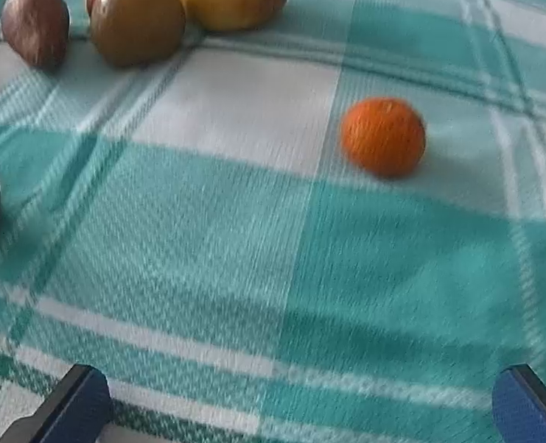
**Question:** Camera distance of pixel [347, 369]?
**Answer:** ~0.116 m.

**Question:** What's the z-distance of pixel [509, 161] from the camera?
**Answer:** ~0.172 m.

**Question:** Give me the range from the camera to pixel [21, 434].
**Answer:** ~0.072 m.

**Question:** distance from pixel [169, 299] to pixel [141, 98]?
**Answer:** ~0.103 m.

**Question:** Does pixel [141, 98] sit beyond the 0.3 m mark from the camera? True or false?
**Answer:** False.

**Question:** What distance separates pixel [160, 347] from the camera?
**Answer:** ~0.119 m.

**Question:** how far away is pixel [366, 266] from the camera in this shot
**Answer:** ~0.138 m.

